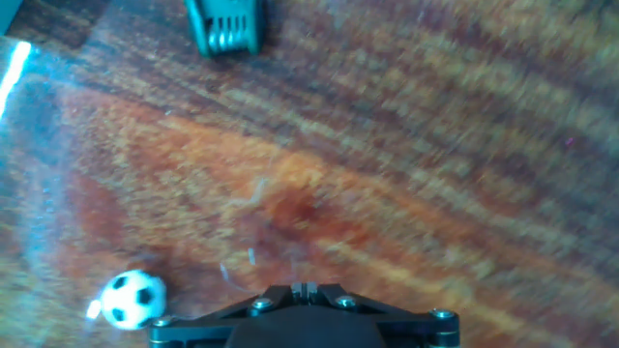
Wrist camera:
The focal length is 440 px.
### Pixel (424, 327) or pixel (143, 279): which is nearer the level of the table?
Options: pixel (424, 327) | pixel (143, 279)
pixel (143, 279)

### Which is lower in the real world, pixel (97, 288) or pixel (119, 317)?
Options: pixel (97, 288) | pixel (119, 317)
pixel (97, 288)

